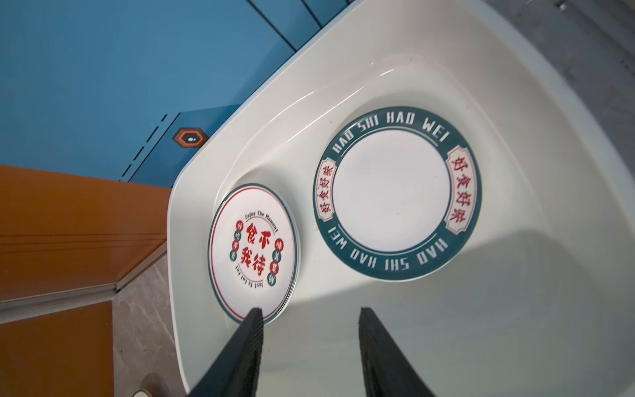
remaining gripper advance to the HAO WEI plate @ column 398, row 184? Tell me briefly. Looks like 16.4 cm.
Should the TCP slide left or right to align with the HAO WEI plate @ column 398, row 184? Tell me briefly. The HAO WEI plate @ column 398, row 184? right.
